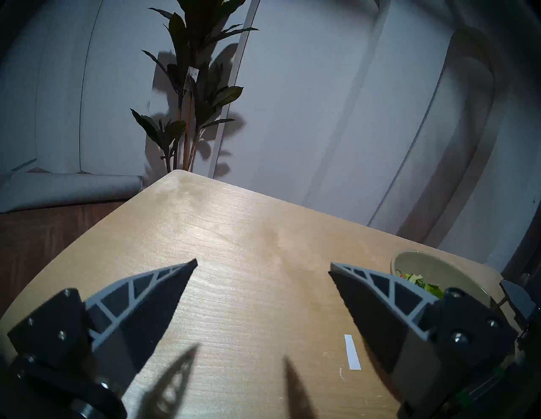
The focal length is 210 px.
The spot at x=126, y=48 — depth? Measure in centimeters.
~125.5cm.
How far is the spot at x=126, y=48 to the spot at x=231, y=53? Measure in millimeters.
~897mm.
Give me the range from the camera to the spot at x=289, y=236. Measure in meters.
~0.392m.
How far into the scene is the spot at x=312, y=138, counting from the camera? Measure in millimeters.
~1521mm.
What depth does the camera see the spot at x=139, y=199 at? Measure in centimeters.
~34.7cm.
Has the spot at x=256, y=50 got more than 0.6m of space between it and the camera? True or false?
True.
